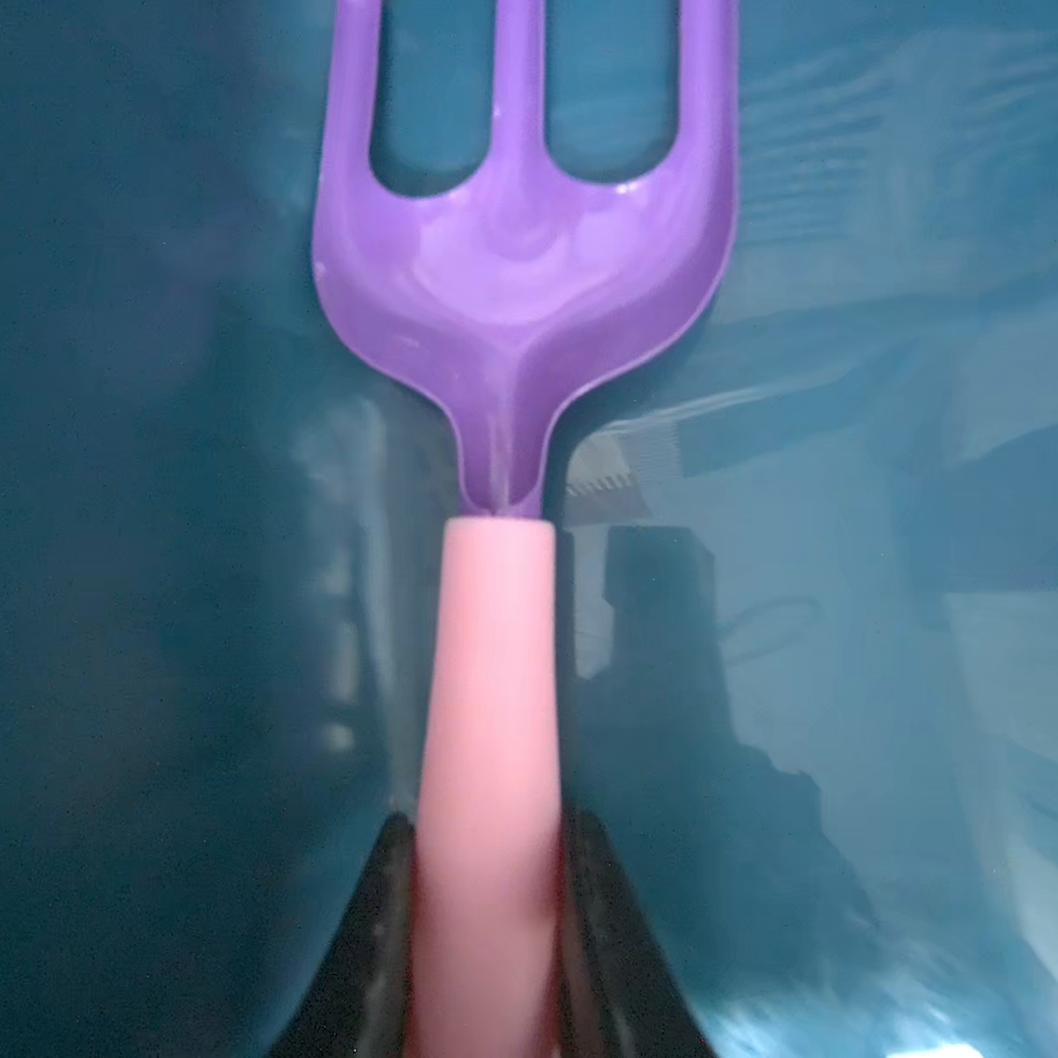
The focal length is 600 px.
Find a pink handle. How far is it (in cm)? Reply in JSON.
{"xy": [490, 813], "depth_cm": 7.6}
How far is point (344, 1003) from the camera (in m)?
0.06
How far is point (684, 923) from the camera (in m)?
0.10
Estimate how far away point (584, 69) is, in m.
0.10
